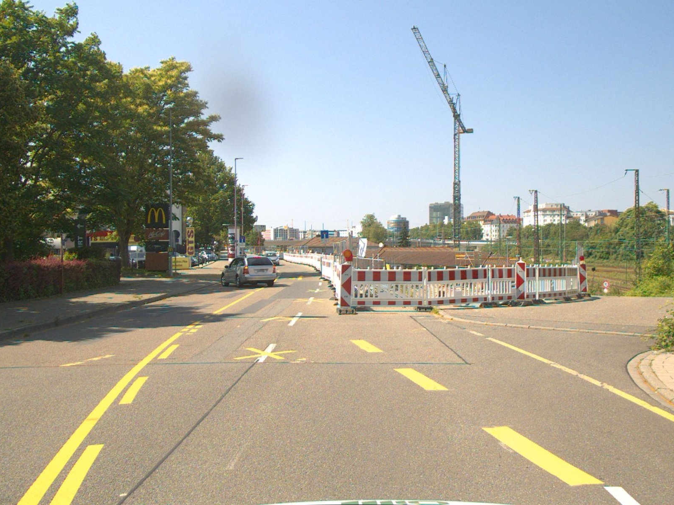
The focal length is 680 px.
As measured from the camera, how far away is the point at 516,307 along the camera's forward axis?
17.8 m

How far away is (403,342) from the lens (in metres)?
11.4

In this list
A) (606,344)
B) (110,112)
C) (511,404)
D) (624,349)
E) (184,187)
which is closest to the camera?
(511,404)

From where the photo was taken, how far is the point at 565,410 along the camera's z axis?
21.0 feet

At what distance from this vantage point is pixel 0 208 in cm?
1843

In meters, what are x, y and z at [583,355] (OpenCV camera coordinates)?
(3.55, 1.41, 9.70)

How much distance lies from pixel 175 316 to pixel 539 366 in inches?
415

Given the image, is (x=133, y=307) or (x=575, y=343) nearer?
(x=575, y=343)

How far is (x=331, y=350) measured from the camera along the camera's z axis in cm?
1055

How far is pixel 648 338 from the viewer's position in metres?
11.4

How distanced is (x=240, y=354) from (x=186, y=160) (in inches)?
1428

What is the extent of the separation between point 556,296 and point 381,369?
45.6 feet

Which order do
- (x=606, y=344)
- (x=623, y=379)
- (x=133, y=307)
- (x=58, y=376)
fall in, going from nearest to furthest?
(x=623, y=379) < (x=58, y=376) < (x=606, y=344) < (x=133, y=307)

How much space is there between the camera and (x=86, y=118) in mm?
30526

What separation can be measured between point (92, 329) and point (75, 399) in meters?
7.71

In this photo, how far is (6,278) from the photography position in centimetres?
1957

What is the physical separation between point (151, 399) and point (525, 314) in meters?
10.7

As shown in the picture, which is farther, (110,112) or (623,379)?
(110,112)

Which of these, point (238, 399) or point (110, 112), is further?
point (110, 112)

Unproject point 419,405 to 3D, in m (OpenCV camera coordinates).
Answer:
(0.80, 1.43, 6.61)

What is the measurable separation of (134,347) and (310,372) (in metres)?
4.07

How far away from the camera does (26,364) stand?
9.82m

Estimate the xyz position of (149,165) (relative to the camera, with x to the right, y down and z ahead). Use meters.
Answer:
(-12.11, -5.35, 44.29)
